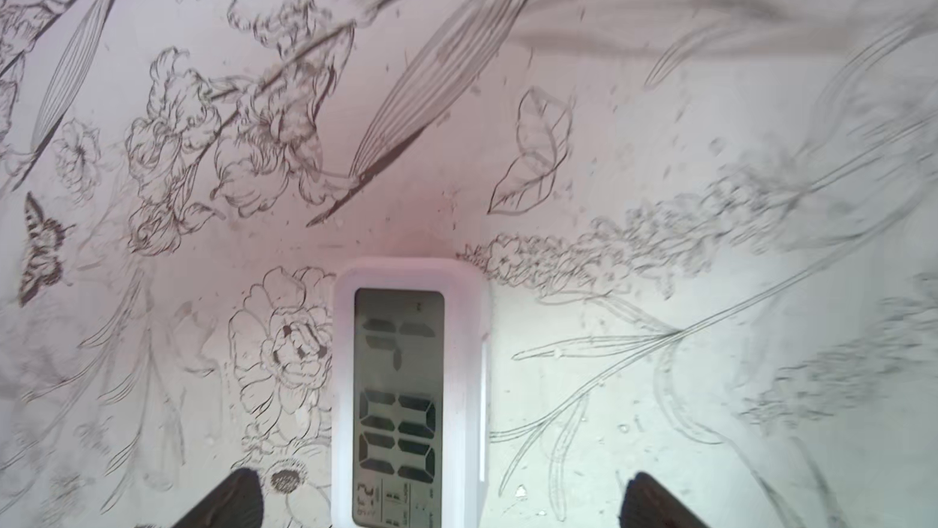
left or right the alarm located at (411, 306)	left
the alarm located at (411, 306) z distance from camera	19 cm
